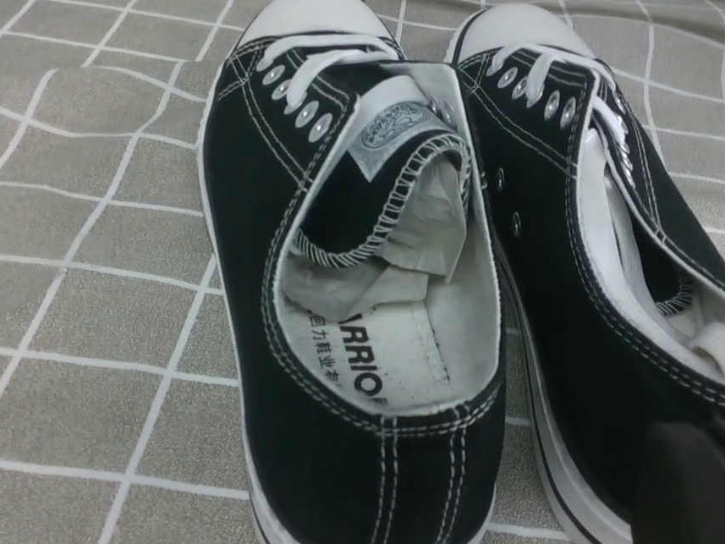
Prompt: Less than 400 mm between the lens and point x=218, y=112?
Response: Yes

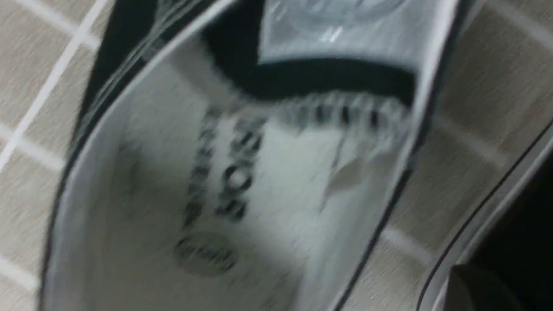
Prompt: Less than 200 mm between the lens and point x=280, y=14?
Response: Yes

